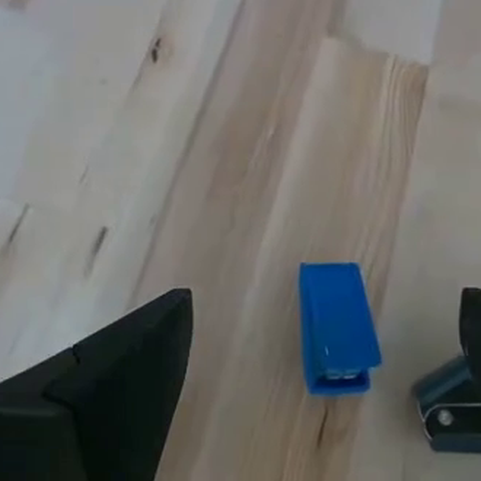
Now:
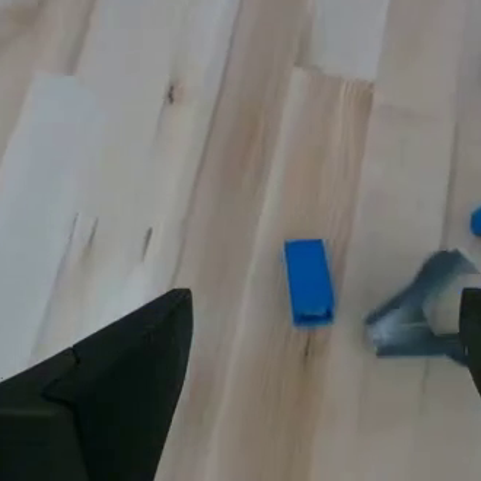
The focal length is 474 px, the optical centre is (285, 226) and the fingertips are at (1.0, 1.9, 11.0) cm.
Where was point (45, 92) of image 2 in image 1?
out of view
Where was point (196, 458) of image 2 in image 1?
out of view
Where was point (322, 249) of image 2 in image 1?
[358, 278]
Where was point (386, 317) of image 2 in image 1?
[443, 389]
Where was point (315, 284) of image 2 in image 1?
[349, 331]
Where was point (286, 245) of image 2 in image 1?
[302, 270]
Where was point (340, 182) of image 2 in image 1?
[380, 190]
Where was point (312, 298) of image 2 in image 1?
[344, 351]
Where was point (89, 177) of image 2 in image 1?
[24, 146]
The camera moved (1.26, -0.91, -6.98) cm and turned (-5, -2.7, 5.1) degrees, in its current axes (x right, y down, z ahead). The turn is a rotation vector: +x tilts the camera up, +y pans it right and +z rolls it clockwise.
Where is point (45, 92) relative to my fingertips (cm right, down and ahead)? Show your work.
Same point in image 1: out of view, so can't triangulate
Depth by eye ≈ 24.1 cm
Right of the camera = (x - centre x) · depth / focal length = (45 - 285) · 24.1 / 474 = -12.2 cm
Down from the camera = (y - centre y) · depth / focal length = (92 - 226) · 24.1 / 474 = -6.8 cm
From the fingertips = (right, down, depth) - fingertips = (-12.2, -6.8, 24.1) - (1.0, 1.9, 11.0) = (-13.2, -8.7, 13.1) cm
Between the fingers? no
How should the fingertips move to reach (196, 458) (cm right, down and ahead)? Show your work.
Same point in image 1: out of view, so can't triangulate
Depth by eye ≈ 20.3 cm
Right of the camera = (x - centre x) · depth / focal length = (196 - 285) · 20.3 / 474 = -3.8 cm
Down from the camera = (y - centre y) · depth / focal length = (458 - 226) · 20.3 / 474 = 9.9 cm
From the fingertips = (right, down, depth) - fingertips = (-3.8, 9.9, 20.3) - (1.0, 1.9, 11.0) = (-4.8, 8.0, 9.3) cm
Between the fingers? no
